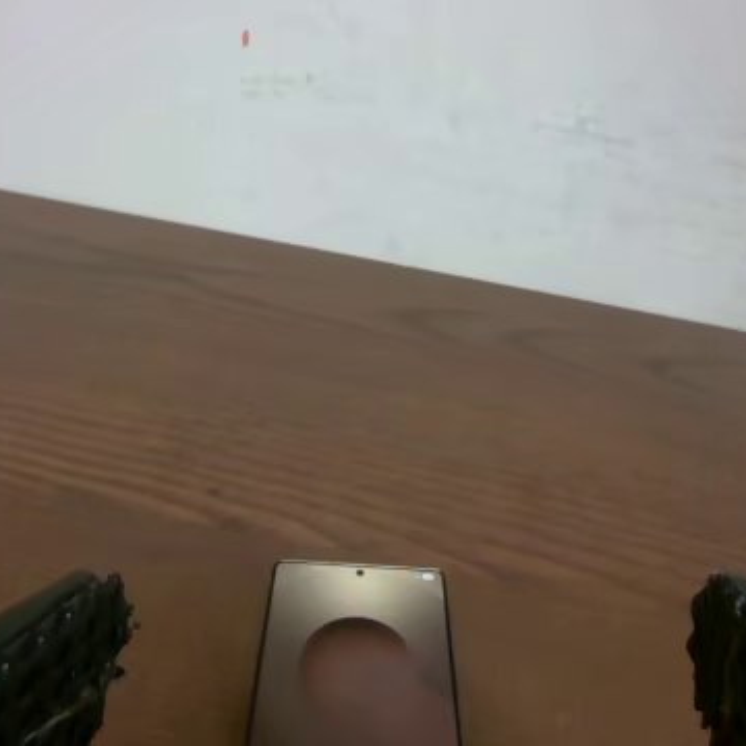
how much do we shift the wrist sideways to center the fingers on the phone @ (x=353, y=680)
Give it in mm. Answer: Approximately 22 mm to the left.
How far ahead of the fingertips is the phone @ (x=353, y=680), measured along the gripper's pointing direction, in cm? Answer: Approximately 11.1 cm.
